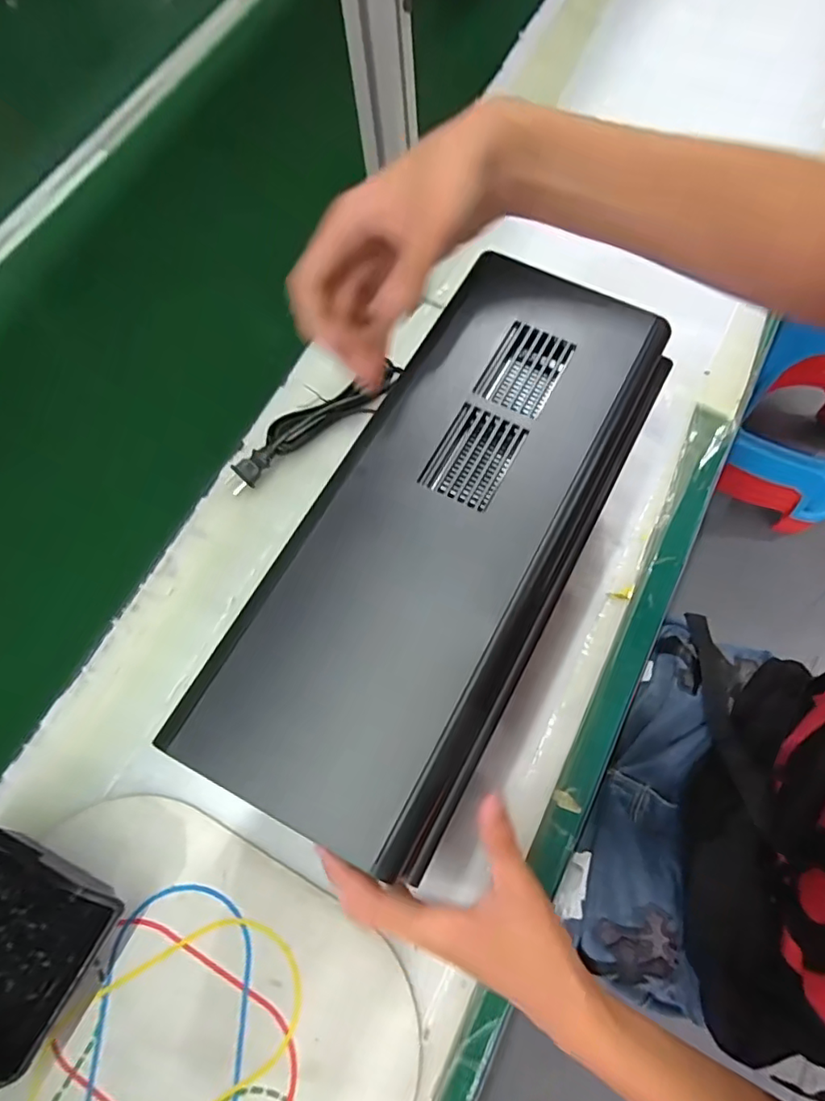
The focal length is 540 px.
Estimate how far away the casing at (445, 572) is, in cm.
31.4
